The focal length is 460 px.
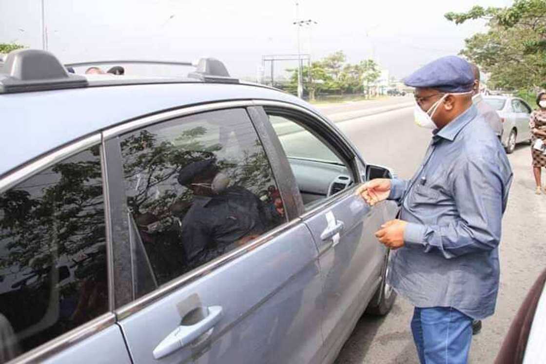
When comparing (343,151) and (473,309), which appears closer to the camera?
(473,309)

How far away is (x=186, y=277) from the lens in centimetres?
151

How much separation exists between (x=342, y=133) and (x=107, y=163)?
6.50 ft

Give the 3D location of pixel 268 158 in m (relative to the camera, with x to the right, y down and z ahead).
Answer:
(-0.02, -0.11, 2.10)

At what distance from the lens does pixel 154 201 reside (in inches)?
61.7

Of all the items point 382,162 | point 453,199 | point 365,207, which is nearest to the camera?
point 453,199

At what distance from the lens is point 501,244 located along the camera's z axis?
534 cm

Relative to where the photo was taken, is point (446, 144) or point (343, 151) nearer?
point (446, 144)

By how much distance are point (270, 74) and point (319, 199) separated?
5612 cm

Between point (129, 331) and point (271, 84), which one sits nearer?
point (129, 331)

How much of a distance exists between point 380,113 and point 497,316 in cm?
2848

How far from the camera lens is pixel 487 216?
1.87m

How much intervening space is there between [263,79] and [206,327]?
48745 millimetres

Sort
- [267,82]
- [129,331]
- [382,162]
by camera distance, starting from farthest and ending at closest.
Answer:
[267,82], [382,162], [129,331]

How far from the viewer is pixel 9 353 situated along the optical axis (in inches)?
42.2

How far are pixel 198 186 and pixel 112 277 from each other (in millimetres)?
624

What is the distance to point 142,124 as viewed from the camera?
147 centimetres

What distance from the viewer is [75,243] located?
1272 mm

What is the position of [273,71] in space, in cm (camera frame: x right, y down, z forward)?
(3, -1389, 5797)

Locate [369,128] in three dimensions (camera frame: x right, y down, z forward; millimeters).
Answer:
(3970, -2191, 19047)

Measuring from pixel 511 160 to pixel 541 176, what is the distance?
104 inches

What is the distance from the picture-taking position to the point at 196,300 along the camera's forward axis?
1.43 metres

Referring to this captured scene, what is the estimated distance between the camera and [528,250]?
515cm
